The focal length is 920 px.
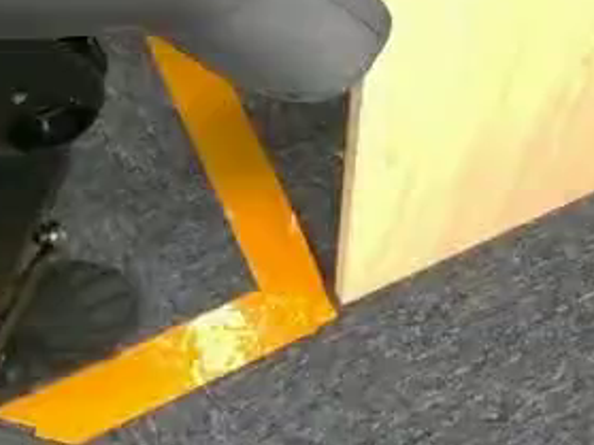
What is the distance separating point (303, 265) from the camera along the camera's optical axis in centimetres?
89.2

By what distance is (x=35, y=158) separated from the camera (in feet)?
1.816

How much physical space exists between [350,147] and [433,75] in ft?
0.260

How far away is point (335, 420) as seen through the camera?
82.4cm

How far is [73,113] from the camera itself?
535mm

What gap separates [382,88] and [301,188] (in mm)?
381

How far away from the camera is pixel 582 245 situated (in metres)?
0.911

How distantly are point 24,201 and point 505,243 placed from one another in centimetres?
49.4

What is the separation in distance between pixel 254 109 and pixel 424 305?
0.273m

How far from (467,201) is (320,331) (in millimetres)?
187

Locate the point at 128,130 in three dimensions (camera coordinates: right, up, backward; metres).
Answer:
(-0.166, 0.091, -0.953)

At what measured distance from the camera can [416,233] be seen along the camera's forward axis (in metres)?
0.801

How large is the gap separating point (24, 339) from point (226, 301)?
18.1 centimetres

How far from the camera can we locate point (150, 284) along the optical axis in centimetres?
87.9

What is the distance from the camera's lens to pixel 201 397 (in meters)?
0.830

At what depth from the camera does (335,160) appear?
0.948 meters

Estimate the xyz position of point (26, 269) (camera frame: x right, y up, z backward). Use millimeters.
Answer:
(-193, -35, -687)

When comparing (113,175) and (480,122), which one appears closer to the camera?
(480,122)

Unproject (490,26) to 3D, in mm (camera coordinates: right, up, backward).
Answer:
(118, 118, -552)
